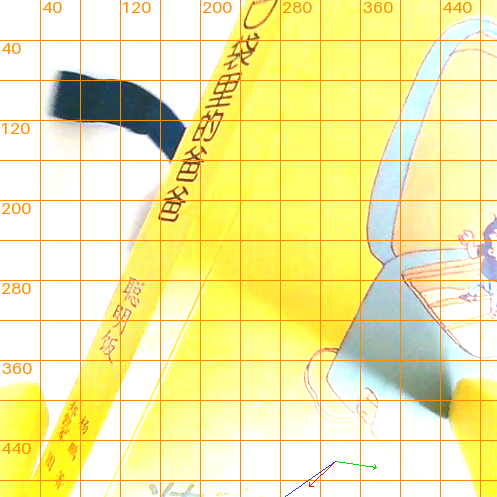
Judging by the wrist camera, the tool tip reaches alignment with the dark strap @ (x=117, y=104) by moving up.
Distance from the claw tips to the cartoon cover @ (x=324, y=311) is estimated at three centimetres.
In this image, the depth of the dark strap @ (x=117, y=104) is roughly twenty-four centimetres.
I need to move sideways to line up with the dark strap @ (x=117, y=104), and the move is eight centimetres left.
